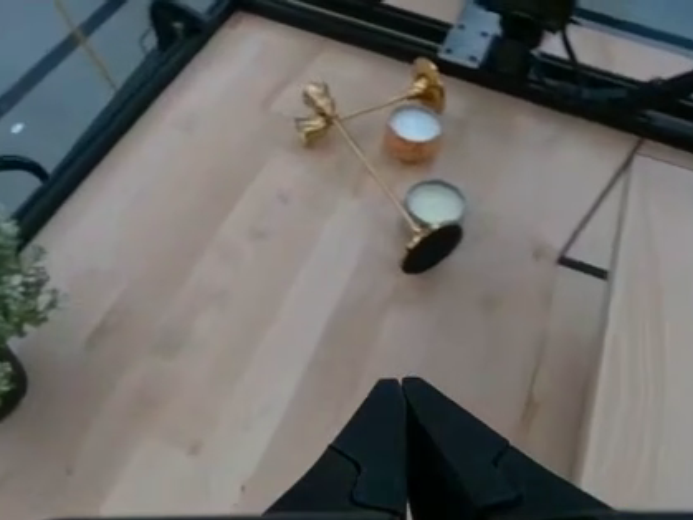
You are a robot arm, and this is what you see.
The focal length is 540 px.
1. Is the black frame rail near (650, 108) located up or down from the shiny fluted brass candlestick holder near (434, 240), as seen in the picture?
Up.
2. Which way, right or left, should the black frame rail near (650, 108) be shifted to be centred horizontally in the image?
Left.
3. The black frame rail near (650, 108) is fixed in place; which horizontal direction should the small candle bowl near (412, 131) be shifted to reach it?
Right.
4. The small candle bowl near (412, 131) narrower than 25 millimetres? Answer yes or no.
No.
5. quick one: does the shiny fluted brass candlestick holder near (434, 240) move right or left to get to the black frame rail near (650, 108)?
Right.
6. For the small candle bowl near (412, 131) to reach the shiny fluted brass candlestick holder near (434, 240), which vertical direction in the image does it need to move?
Down.
